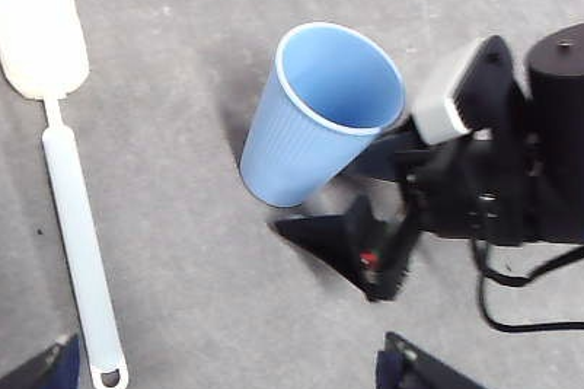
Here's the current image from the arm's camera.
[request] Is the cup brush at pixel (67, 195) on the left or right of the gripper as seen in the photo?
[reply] My answer: left.
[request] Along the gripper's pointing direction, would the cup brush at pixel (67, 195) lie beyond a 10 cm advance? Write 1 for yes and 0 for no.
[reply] 1
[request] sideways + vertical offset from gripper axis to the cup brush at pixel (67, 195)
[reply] The gripper should go 9.7 cm to the left and 5.0 cm down.
